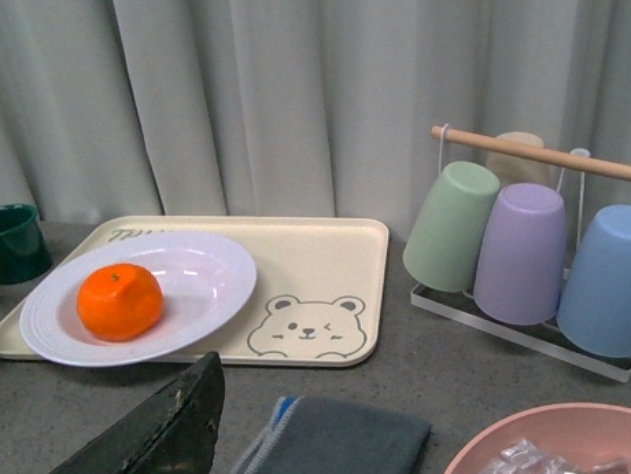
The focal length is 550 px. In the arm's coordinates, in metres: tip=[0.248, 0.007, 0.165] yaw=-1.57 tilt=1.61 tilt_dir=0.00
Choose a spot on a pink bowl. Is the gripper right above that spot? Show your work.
Pink bowl: at (502, 441)
Spot straight below the gripper: below the picture
Offset right in the picture ≈ 0.050 m
Offset up in the picture ≈ 0.153 m
Picture right, in the arm's axes = (cos(yaw), sin(yaw)) = (cos(-1.57), sin(-1.57)) = (0.001, -1.000)
Picture up, in the arm's axes = (-sin(yaw), cos(yaw)) = (1.000, 0.001)
Move = offset right · picture right + offset up · picture up = 0.050 · (0.001, -1.000) + 0.153 · (1.000, 0.001) = (0.153, -0.050) m
New position = tip + move = (0.248, 0.007) + (0.153, -0.050) = (0.401, -0.043) m
Distance to move = √(0.153² + (-0.050)²) = 0.161 m
Lined up (within 0.02 m)? 0.161 ≥ 0.02, so no
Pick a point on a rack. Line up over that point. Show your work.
Rack: at (560, 280)
Spot straight below the gripper: below the picture
Offset right in the picture ≈ 0.127 m
Offset up in the picture ≈ 0.321 m
Picture right, in the arm's axes = (cos(yaw), sin(yaw)) = (cos(-1.57), sin(-1.57)) = (0.001, -1.000)
Picture up, in the arm's axes = (-sin(yaw), cos(yaw)) = (1.000, 0.001)
Move = offset right · picture right + offset up · picture up = 0.127 · (0.001, -1.000) + 0.321 · (1.000, 0.001) = (0.321, -0.127) m
New position = tip + move = (0.248, 0.007) + (0.321, -0.127) = (0.569, -0.120) m
Distance to move = √(0.321² + (-0.127)²) = 0.345 m
Already lined up (within 0.02 m)? 0.345 ≥ 0.02, so no
